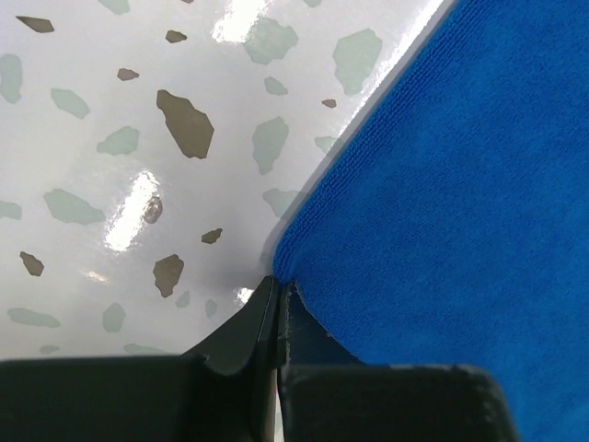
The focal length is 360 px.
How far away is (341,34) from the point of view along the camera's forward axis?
0.121 m

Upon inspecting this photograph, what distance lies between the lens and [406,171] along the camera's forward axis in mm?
141

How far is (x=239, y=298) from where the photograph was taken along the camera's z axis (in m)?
0.152

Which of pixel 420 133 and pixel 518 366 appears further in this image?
pixel 518 366

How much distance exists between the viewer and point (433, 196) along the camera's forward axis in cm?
14.7

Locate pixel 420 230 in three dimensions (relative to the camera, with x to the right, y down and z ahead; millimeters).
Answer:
(50, 3, 151)

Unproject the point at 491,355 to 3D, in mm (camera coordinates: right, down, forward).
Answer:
(98, 67, 181)

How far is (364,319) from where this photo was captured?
16.2 centimetres

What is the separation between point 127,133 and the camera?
12.0 cm

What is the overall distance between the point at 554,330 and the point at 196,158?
7.59 inches

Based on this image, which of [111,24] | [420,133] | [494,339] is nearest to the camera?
[111,24]

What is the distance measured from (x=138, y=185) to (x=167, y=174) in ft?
0.037

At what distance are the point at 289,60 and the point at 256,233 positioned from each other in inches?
2.53

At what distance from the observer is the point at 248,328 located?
0.296 ft

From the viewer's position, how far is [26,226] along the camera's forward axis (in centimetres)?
12.5

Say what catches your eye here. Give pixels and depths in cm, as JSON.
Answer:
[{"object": "blue towel", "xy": [442, 175], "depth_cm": 14.4}]

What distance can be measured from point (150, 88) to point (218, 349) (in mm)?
88

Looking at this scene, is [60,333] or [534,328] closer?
[60,333]
